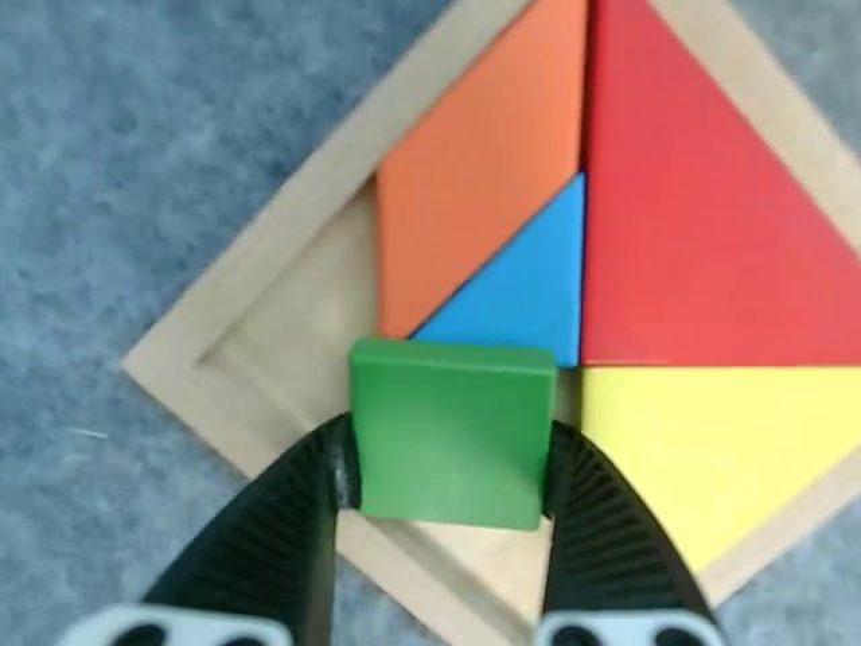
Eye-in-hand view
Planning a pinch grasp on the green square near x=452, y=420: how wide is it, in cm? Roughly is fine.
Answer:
3
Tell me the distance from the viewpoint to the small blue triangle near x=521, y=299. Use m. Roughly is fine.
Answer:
0.11
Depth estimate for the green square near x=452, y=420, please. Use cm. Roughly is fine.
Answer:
11
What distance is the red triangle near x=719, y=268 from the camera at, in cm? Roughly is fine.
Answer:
11
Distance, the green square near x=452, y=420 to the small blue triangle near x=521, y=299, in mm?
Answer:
25
